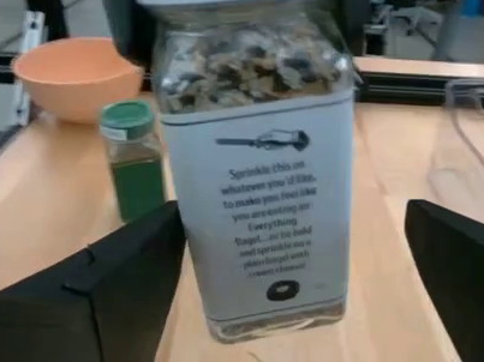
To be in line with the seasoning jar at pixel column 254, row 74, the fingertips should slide 0.4 inches to the left.
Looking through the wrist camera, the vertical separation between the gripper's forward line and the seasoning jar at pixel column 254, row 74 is 1.6 inches up.
